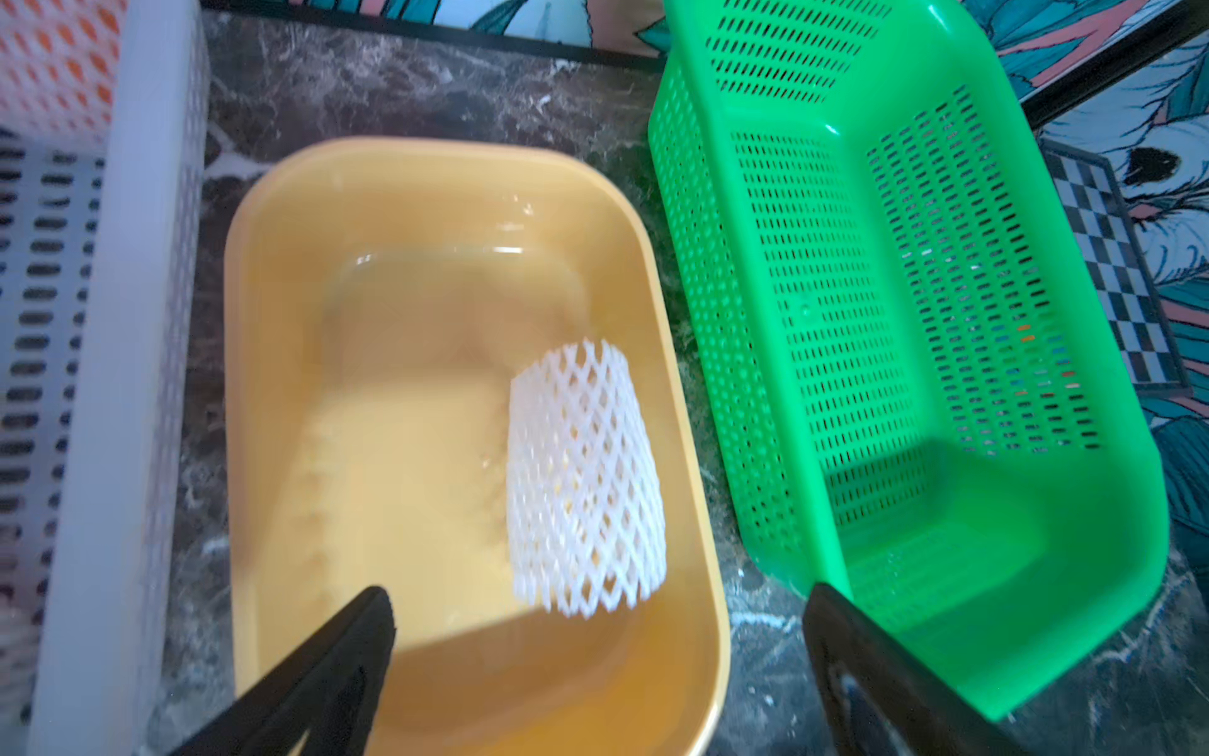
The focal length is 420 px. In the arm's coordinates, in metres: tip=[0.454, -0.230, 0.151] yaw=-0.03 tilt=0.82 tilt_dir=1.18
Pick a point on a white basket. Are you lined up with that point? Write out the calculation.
White basket: at (107, 411)
Where the gripper would land if lowered vertically: (518, 559)
Error right in the picture: about -0.105 m
Error up in the picture: about 0.040 m
Picture right, in the arm's axes = (cos(yaw), sin(yaw)) = (cos(-0.03), sin(-0.03)) = (1.000, -0.030)
Picture up, in the arm's axes = (-sin(yaw), cos(yaw)) = (0.030, 1.000)
Move = error right * picture right + error up * picture up = -0.105 * (1.000, -0.030) + 0.040 * (0.030, 1.000) = (-0.104, 0.043) m
Goal = tip + move = (0.454, -0.230) + (-0.104, 0.043) = (0.350, -0.187) m
Length of the move = sqrt((-0.104)^2 + 0.043^2) = 0.113 m
Lined up (within 0.02 m)? 0.113 >= 0.02, so no
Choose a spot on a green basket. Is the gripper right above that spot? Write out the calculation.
Green basket: at (942, 458)
Where the gripper would land if lowered vertically: (518, 559)
Error right in the picture: about 0.325 m
Error up in the picture: about 0.049 m
Picture right, in the arm's axes = (cos(yaw), sin(yaw)) = (cos(-0.03), sin(-0.03)) = (1.000, -0.030)
Picture up, in the arm's axes = (-sin(yaw), cos(yaw)) = (0.030, 1.000)
Move = error right * picture right + error up * picture up = 0.325 * (1.000, -0.030) + 0.049 * (0.030, 1.000) = (0.326, 0.039) m
Goal = tip + move = (0.454, -0.230) + (0.326, 0.039) = (0.780, -0.191) m
Length of the move = sqrt(0.326^2 + 0.039^2) = 0.328 m
Lined up (within 0.02 m)? 0.328 >= 0.02, so no
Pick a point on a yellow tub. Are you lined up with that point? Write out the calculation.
Yellow tub: at (422, 261)
Where the gripper would land if lowered vertically: (518, 559)
Error right in the picture: about -0.051 m
Error up in the picture: about 0.136 m
Picture right, in the arm's axes = (cos(yaw), sin(yaw)) = (cos(-0.03), sin(-0.03)) = (1.000, -0.030)
Picture up, in the arm's axes = (-sin(yaw), cos(yaw)) = (0.030, 1.000)
Move = error right * picture right + error up * picture up = -0.051 * (1.000, -0.030) + 0.136 * (0.030, 1.000) = (-0.047, 0.138) m
Goal = tip + move = (0.454, -0.230) + (-0.047, 0.138) = (0.407, -0.092) m
Length of the move = sqrt((-0.047)^2 + 0.138^2) = 0.146 m
Lined up (within 0.02 m)? 0.146 >= 0.02, so no
